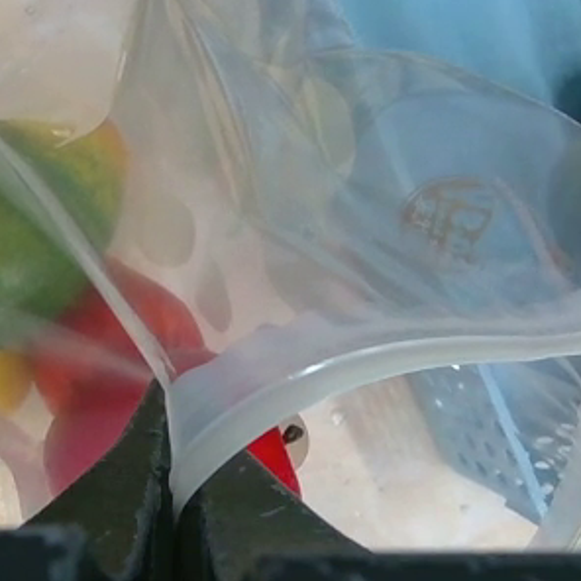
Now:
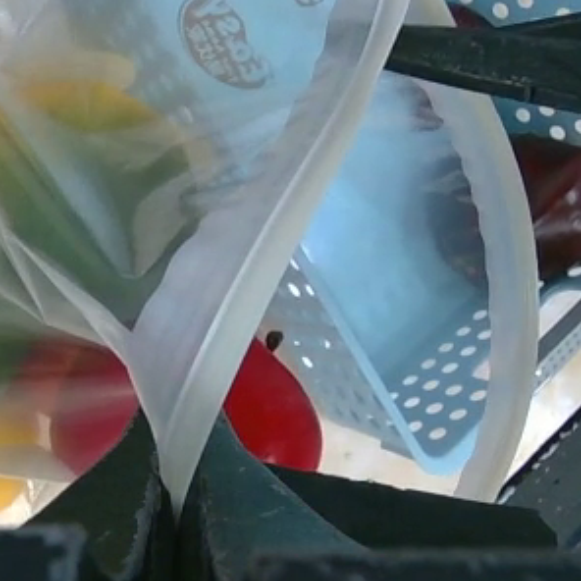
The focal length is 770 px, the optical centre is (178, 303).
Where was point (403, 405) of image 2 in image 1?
[535, 465]
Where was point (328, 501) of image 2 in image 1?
moved
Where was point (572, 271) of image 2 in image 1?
out of view
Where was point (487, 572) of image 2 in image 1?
on the gripper
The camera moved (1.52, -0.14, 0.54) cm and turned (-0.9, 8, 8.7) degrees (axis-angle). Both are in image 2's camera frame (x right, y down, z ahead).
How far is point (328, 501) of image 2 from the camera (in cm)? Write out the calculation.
Match in image 1: it moved, so can't triangulate
Depth by eye ≈ 15.6 cm
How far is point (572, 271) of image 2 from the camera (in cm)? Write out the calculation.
Match in image 1: out of view, so can't triangulate
Depth by eye ≈ 40.8 cm
